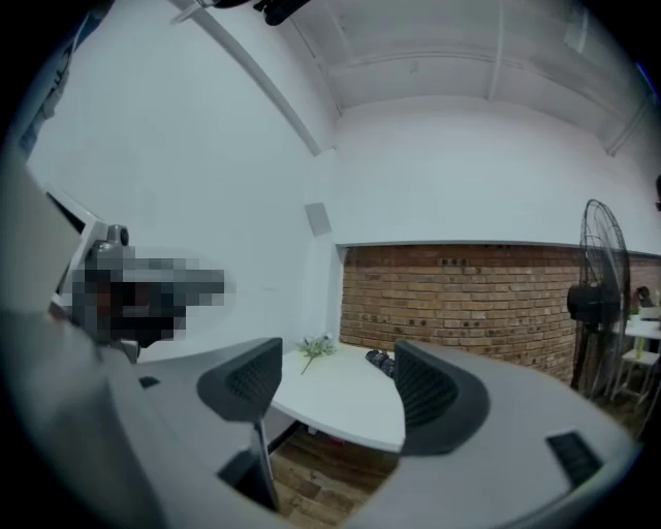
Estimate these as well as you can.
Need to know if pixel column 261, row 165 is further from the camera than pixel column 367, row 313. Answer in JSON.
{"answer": false}
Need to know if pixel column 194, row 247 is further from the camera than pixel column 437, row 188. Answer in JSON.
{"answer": false}
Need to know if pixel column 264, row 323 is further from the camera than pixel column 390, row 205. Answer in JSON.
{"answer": false}
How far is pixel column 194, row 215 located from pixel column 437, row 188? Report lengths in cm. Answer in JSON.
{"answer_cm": 129.9}
